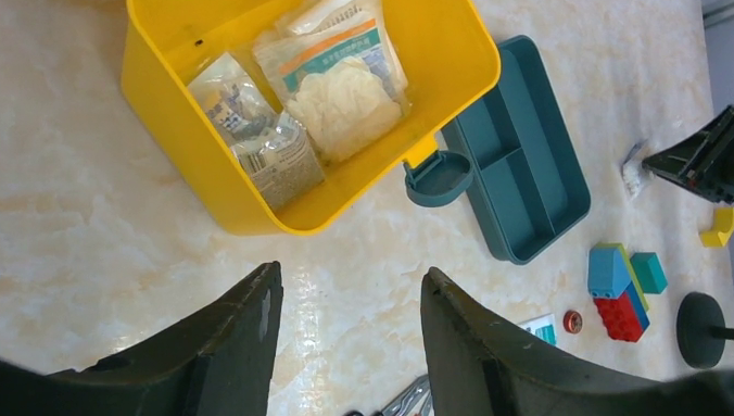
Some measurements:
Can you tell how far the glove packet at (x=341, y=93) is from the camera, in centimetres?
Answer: 36.3 centimetres
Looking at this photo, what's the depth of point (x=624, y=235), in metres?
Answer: 0.631 metres
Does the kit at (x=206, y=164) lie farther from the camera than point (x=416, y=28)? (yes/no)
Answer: no
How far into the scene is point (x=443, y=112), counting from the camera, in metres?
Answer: 0.337 metres
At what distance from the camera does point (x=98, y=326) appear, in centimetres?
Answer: 30.2 centimetres
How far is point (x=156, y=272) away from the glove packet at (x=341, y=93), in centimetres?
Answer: 18.9 centimetres
